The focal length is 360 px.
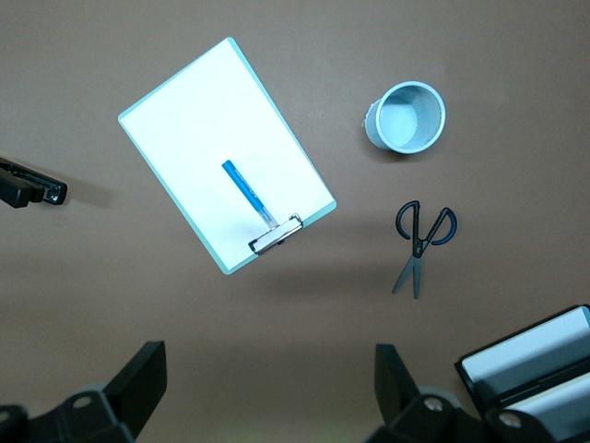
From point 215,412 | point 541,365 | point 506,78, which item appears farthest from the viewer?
point 215,412

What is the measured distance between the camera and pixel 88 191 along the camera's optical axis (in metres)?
0.585

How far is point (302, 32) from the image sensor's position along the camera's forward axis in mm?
534

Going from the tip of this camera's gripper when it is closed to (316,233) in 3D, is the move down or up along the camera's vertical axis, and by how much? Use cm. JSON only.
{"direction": "up", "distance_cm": 4.2}

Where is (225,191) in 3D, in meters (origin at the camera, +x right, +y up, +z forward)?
(-0.116, 0.051, 0.576)

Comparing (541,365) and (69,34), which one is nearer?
(69,34)

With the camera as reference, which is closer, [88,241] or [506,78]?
[506,78]

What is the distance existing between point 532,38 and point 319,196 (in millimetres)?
392

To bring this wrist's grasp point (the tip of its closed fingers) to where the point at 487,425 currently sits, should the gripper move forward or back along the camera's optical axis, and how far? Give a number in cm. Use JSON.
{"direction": "back", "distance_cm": 6.5}

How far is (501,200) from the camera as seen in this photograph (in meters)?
0.566

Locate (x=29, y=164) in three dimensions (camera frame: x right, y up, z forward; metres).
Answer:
(-0.440, 0.096, 0.580)

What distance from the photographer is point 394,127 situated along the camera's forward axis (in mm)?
545

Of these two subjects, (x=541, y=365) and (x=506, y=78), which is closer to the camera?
(x=506, y=78)

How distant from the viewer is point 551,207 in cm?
56.5

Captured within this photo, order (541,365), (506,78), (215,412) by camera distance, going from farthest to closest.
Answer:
(215,412) → (541,365) → (506,78)

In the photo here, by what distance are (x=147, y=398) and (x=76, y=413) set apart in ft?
0.112

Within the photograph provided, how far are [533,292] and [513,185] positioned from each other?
7.28 inches

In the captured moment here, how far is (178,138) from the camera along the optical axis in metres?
0.565

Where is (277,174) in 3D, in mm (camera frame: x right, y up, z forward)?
(-32, 77, 569)

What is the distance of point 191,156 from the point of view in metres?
0.569

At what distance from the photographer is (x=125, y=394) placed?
0.376 ft

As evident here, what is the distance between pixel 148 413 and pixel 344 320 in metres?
0.503

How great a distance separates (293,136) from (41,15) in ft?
1.398

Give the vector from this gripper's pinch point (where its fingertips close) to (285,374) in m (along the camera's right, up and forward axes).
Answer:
(-0.011, -0.208, 0.466)

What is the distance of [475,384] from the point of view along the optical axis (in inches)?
23.28

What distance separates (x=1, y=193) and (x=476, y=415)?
2.780 ft

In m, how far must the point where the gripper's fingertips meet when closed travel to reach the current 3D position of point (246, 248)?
0.434
